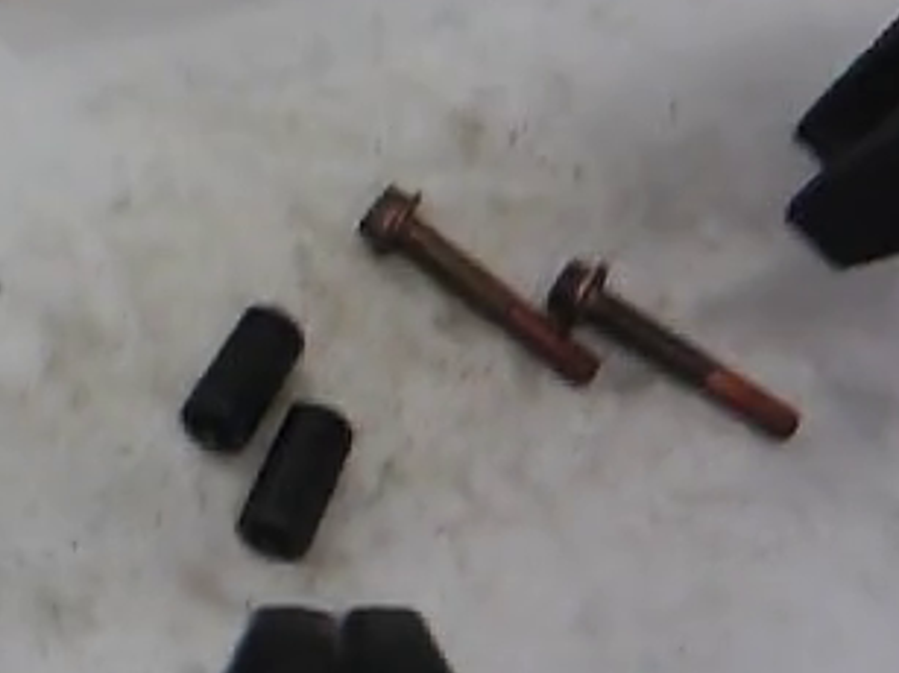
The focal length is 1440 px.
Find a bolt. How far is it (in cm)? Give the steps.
Pixel: (393, 229)
Edge pixels: (376, 204), (577, 384)
Size in pixels = sqrt((577 - 376)^2 + (384 - 204)^2) = 270 px
Real size: about 7.1 cm
Distance = focal length * real size / size in pixels = 1440 * 7.1 / 270 = 37.9 cm
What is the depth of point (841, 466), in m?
0.39
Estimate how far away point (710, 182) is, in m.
0.44
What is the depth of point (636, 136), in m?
0.44
